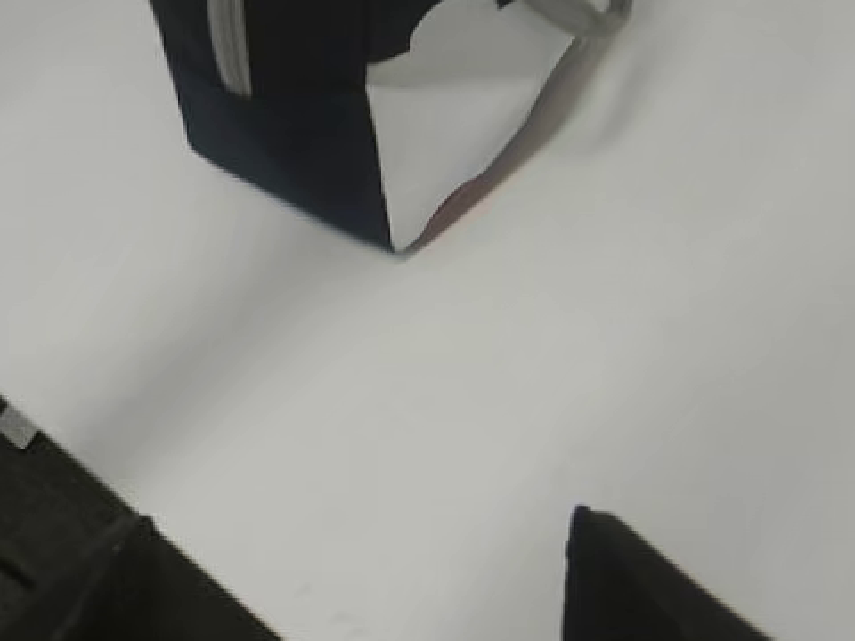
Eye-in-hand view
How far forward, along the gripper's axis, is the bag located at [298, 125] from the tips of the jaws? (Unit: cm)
roughly 32.5 cm
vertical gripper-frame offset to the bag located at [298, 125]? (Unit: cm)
up: 1.9 cm
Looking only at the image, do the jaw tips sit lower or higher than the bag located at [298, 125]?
lower
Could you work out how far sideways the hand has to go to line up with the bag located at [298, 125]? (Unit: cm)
left: 2.4 cm
